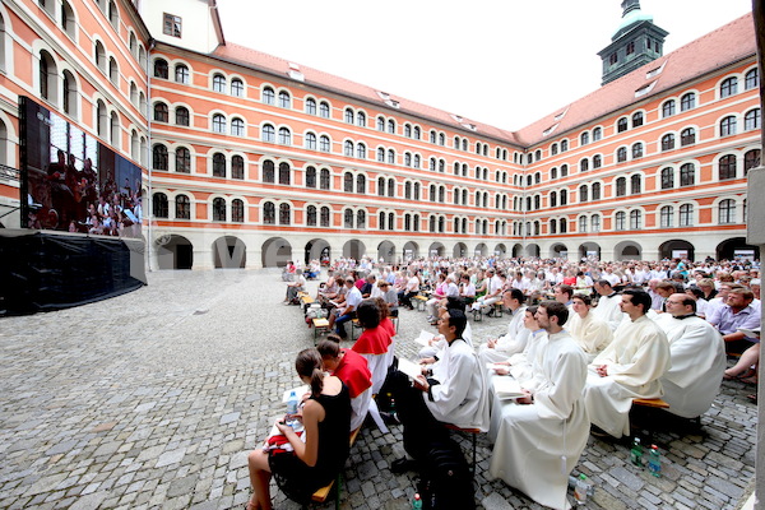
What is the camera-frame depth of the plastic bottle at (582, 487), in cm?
263.3
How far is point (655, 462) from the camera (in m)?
2.95
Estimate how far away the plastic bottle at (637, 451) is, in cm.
308.2
